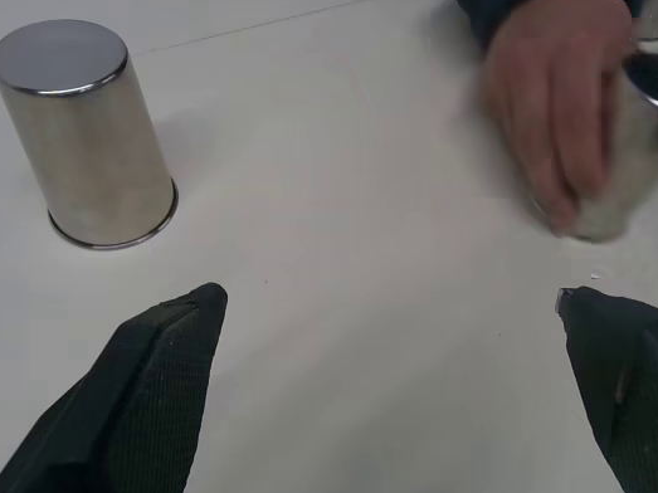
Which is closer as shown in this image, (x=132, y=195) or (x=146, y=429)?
(x=146, y=429)

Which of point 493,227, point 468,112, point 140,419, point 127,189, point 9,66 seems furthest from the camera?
point 468,112

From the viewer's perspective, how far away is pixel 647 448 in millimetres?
68

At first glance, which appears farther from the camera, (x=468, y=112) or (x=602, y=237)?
(x=468, y=112)

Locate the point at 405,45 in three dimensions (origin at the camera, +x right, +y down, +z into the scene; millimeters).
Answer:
(55, -144, 356)

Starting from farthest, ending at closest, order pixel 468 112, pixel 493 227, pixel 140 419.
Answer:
pixel 468 112 → pixel 493 227 → pixel 140 419

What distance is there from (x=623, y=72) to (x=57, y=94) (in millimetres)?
231

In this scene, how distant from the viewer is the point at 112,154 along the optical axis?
20.6cm

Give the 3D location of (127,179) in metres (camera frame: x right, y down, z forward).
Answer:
(-0.087, -0.029, 0.218)

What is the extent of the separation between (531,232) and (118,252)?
0.682 feet

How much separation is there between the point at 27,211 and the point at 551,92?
264 mm

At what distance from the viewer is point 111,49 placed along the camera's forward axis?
19.4 cm

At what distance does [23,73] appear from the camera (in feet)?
0.603

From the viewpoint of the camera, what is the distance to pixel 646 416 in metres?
0.069

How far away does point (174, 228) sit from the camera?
247 mm

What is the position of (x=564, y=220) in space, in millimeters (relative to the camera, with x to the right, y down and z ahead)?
(122, -13, 253)

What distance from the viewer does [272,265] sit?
0.236 m

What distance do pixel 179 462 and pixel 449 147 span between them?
10.07 inches

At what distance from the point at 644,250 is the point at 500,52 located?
13.4 centimetres

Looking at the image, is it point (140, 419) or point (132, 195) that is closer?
point (140, 419)

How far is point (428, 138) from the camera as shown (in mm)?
298

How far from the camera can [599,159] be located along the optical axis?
22.9cm
